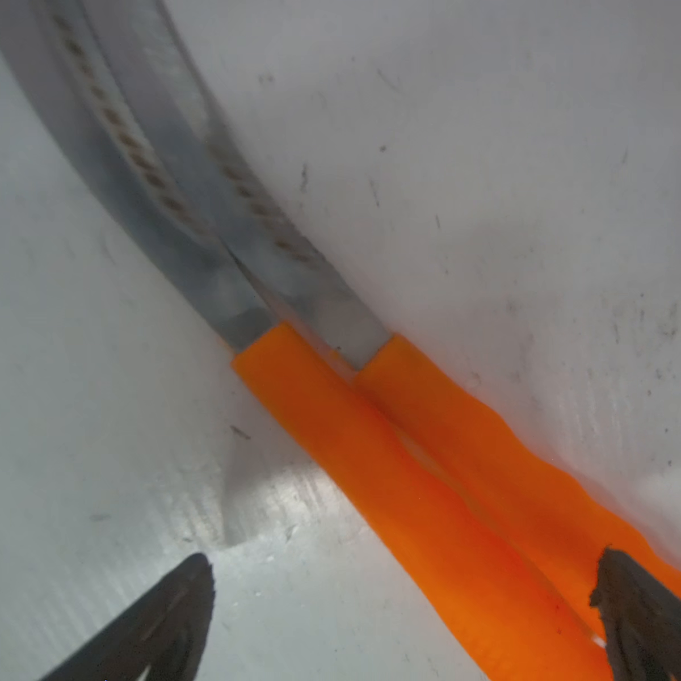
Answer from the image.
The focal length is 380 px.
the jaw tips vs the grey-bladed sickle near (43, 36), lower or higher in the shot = lower
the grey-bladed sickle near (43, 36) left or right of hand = left
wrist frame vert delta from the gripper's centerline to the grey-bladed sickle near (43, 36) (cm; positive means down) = -10.4
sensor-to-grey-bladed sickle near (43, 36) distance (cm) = 6.7
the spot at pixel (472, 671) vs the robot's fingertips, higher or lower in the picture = lower
